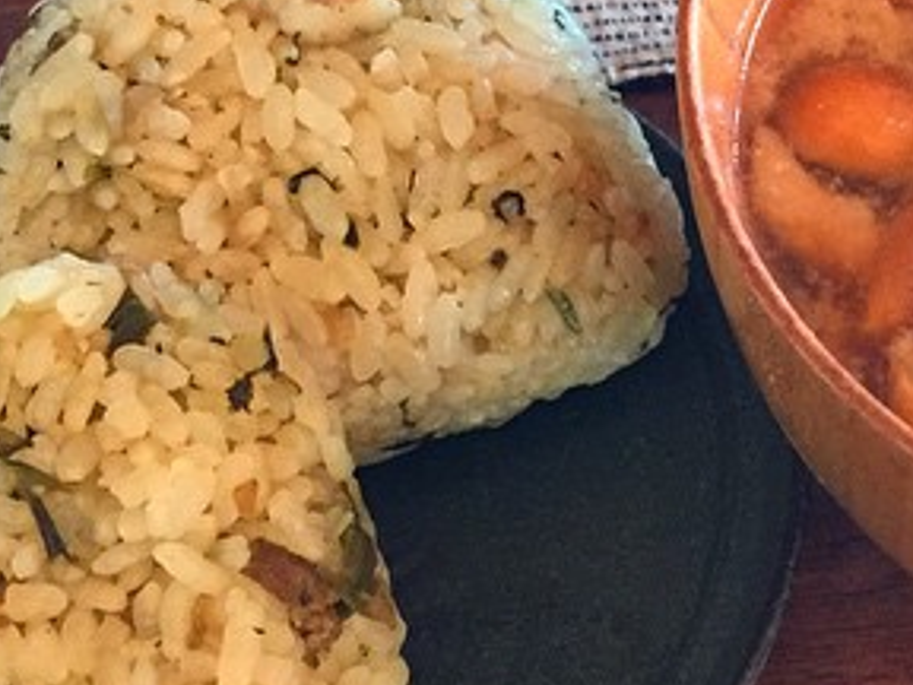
Give me the range from the camera to the rice ball on plate at pixel column 337, row 141. Measure in cm. Leave out the unit.
31.2

